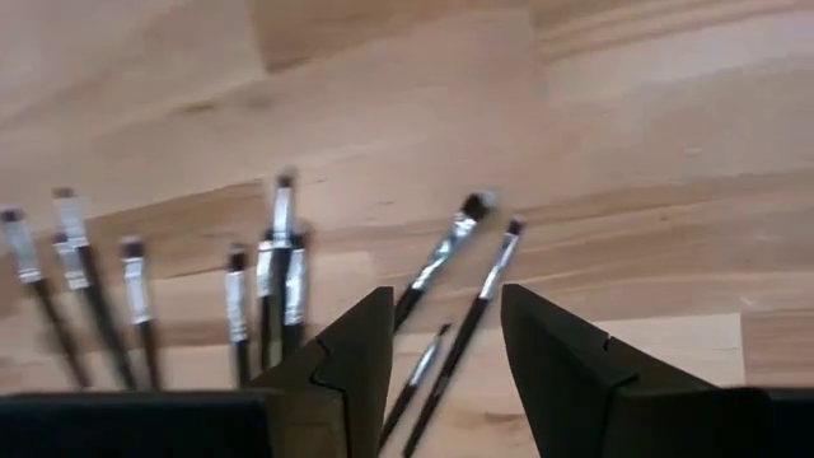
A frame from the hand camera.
What lateral offset separates the dark handle at 41,286 from the gripper's fingertips, in metres? No need to be exact. Just the number. Use signs: + is right.
=> -0.26
How far in the gripper's pointing direction does the dark handle at 41,286 lie beyond the fingertips, in metres? No need to be exact. Just the number.
=> 0.15
